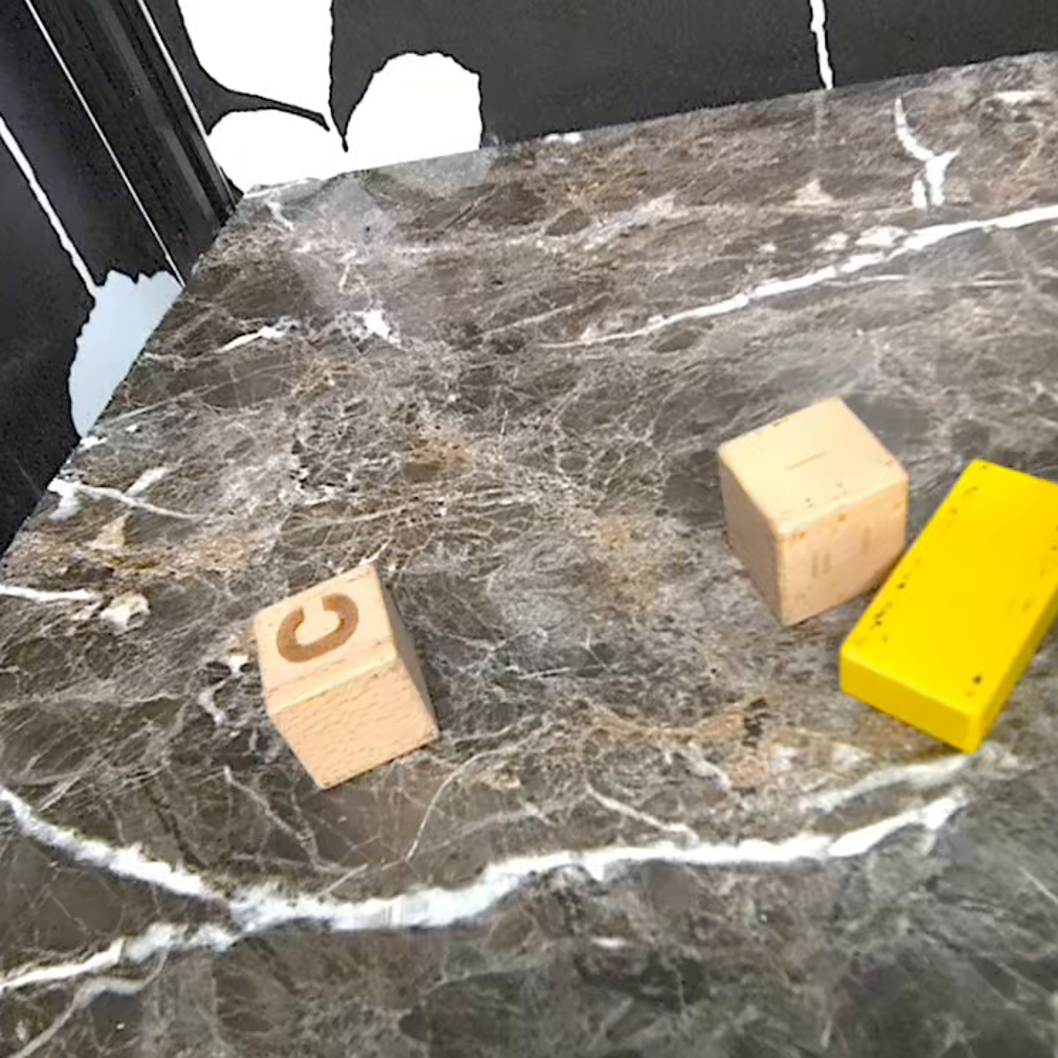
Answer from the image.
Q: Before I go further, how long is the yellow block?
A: 0.059 m
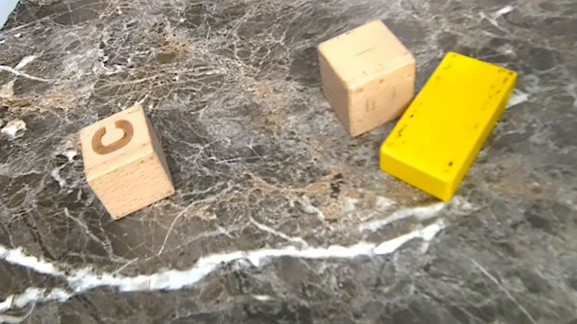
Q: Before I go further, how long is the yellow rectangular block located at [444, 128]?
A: 0.058 m
